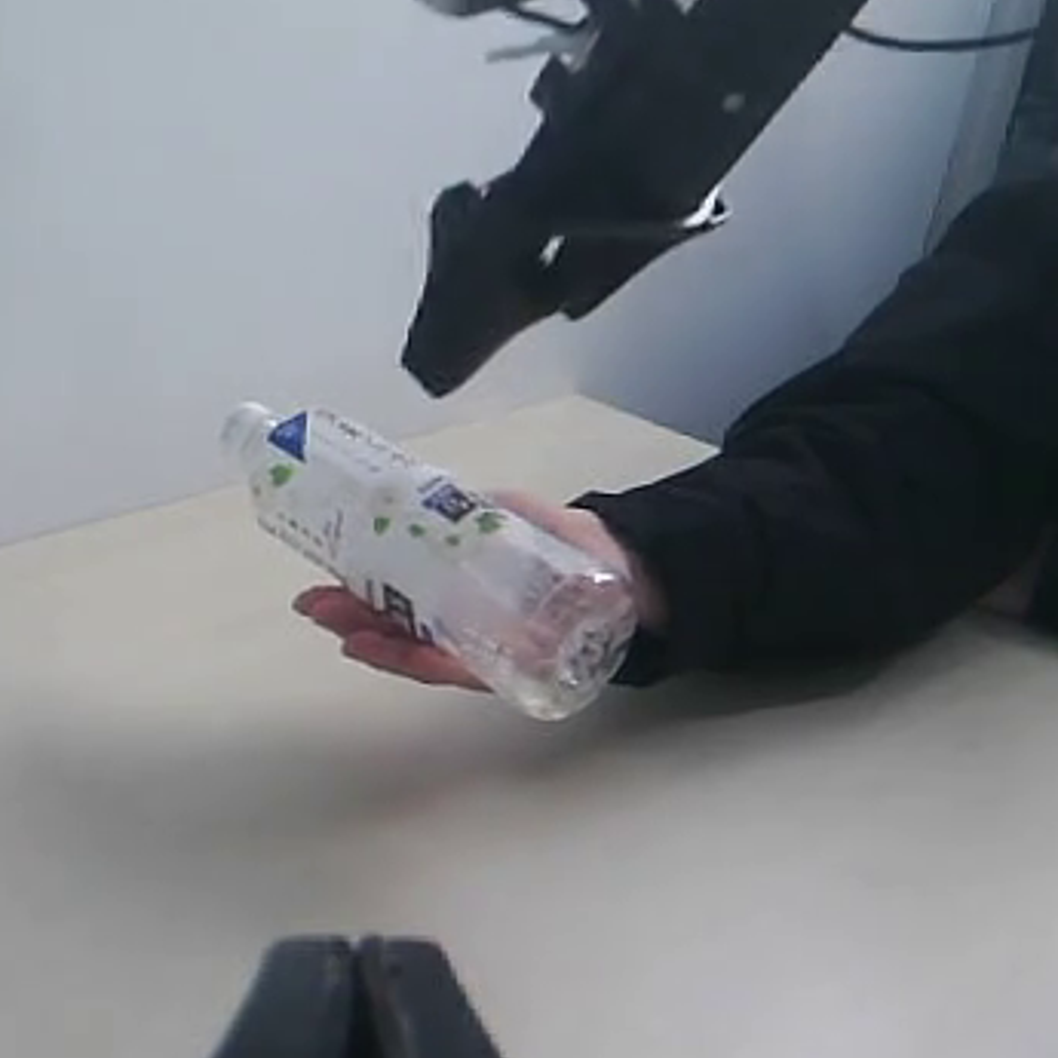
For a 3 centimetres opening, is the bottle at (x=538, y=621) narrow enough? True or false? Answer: false
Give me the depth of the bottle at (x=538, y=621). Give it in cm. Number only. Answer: 51.3
